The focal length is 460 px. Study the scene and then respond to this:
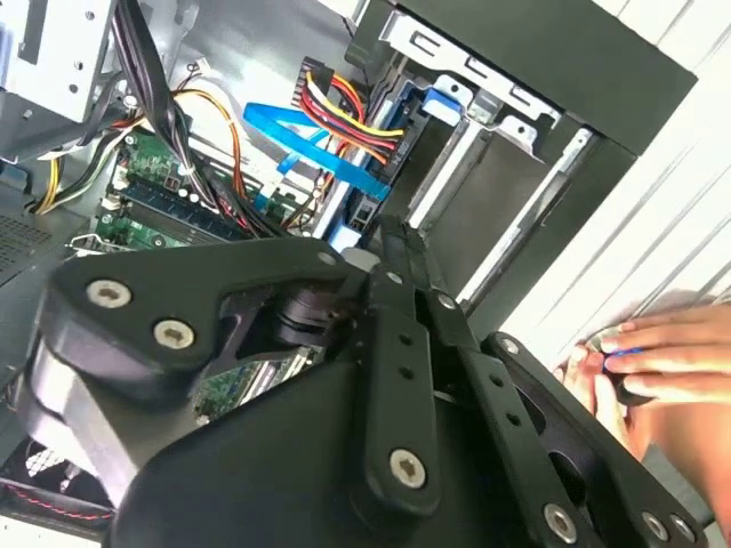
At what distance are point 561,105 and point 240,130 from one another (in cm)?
24.6

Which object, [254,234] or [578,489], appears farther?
[254,234]

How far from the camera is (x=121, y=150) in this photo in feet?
1.099

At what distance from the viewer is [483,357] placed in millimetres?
100

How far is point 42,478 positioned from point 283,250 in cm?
34.6

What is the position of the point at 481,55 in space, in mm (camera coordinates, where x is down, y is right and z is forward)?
(-84, 46, 175)

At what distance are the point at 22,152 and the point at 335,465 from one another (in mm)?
237

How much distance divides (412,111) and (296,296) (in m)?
0.128

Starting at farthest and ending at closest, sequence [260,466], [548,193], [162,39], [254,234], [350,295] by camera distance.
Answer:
[254,234] → [162,39] → [548,193] → [350,295] → [260,466]

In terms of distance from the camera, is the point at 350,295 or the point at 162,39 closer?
the point at 350,295

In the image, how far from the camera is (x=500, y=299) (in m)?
0.224

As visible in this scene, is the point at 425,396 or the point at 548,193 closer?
the point at 425,396

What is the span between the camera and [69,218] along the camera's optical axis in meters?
0.365

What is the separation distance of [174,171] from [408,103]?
0.219m

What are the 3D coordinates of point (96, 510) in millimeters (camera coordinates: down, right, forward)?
(174, -194, 326)

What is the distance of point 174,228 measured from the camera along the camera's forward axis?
36.1 centimetres

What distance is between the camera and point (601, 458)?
0.298 feet

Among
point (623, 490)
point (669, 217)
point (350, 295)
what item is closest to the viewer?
point (623, 490)

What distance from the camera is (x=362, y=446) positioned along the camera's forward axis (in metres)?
0.063

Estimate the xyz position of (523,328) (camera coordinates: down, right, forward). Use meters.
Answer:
(0.055, 0.158, 0.446)

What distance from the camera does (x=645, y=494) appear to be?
0.084 m

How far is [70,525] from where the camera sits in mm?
312

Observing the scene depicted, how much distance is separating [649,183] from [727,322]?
14.0cm
